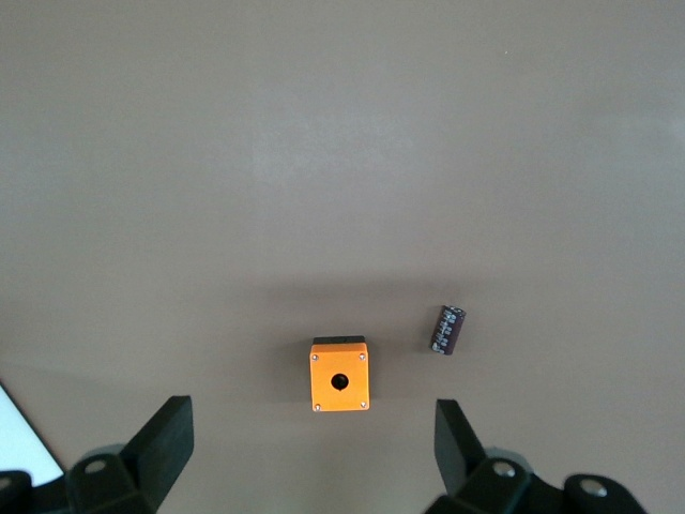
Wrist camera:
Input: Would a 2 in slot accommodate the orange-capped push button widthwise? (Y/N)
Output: N
